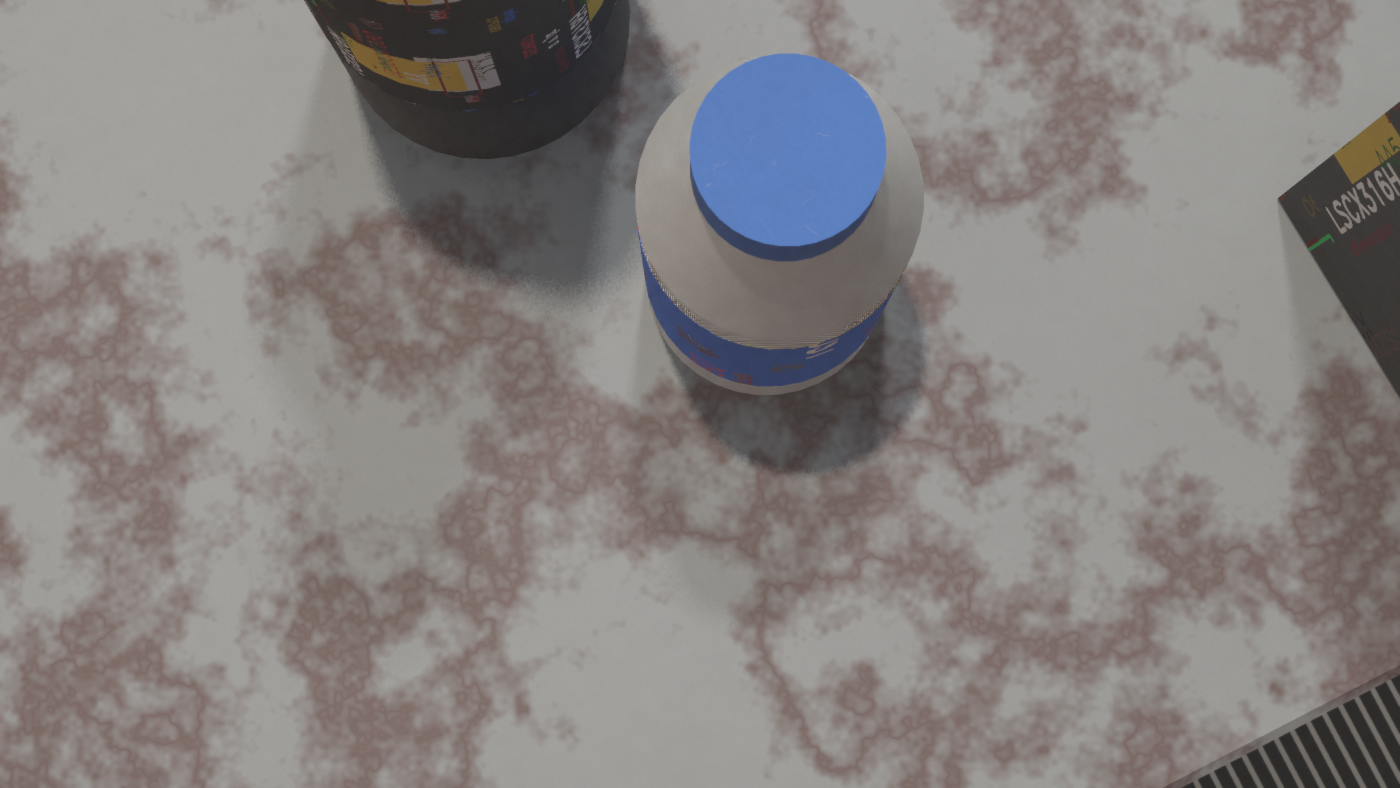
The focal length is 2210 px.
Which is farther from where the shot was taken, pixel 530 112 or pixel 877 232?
pixel 530 112

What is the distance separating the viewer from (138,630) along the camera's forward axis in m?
0.44

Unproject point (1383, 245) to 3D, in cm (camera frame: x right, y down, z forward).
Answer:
(12.7, -2.8, 41.1)

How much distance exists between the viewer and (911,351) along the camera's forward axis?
0.45 m

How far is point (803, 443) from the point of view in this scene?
1.458ft

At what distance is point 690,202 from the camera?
35.3 cm

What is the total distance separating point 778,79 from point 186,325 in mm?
163

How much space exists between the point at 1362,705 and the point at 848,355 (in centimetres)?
80.0

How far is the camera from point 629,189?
0.45 meters

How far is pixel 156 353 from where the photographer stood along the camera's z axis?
44.6 centimetres

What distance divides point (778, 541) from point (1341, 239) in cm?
12.5

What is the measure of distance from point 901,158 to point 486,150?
111mm

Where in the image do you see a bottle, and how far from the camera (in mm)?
(775, 220), 335 mm

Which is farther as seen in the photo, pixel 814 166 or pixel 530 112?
pixel 530 112

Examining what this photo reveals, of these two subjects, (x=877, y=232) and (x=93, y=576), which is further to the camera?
(x=93, y=576)

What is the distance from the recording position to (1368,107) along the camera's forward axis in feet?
1.49

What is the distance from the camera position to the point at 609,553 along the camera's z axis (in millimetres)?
442

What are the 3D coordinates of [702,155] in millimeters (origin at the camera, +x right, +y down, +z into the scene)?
(0, -36, 336)
